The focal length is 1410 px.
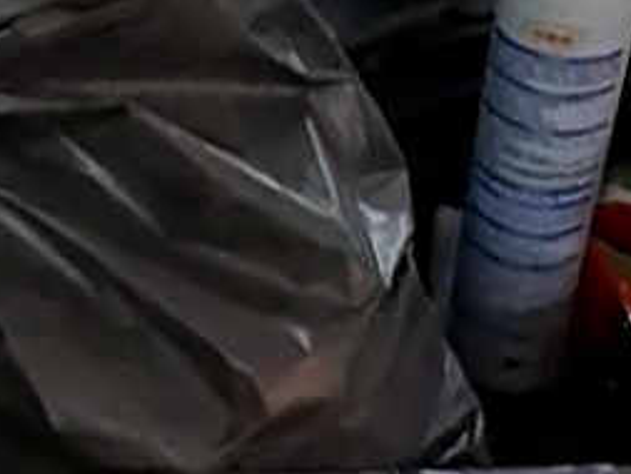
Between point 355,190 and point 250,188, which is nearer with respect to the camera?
point 250,188

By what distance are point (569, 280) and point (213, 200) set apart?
29.5 centimetres

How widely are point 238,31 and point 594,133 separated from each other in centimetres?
22.2

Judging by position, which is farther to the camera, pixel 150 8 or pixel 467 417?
pixel 467 417

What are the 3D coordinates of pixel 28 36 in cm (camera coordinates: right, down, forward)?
(-9.8, -6.9, 48.1)

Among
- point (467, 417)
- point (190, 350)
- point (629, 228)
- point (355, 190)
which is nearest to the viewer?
point (190, 350)

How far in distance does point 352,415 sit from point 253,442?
0.129ft

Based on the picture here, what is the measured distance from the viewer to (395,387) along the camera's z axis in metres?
0.543

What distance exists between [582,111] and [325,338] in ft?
0.682

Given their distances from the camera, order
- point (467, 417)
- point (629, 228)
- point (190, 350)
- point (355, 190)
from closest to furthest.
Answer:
point (190, 350) → point (355, 190) → point (467, 417) → point (629, 228)

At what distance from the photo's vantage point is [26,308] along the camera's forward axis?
527mm

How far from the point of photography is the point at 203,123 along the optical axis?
1.792ft

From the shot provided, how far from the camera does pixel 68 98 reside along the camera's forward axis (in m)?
0.507

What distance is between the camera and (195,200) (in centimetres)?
51.4

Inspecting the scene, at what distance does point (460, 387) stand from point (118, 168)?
0.188 metres

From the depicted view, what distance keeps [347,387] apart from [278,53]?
12.7 centimetres

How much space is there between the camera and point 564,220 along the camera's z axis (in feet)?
2.339

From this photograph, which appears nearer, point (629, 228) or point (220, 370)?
point (220, 370)

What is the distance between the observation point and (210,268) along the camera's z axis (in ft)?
1.779

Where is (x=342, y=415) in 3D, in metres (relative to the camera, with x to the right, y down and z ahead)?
(0.010, 0.066, 0.519)

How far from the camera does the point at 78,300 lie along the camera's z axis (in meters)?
0.525

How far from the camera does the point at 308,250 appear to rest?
1.711 feet

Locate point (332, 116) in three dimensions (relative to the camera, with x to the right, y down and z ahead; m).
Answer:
(0.007, -0.049, 0.573)
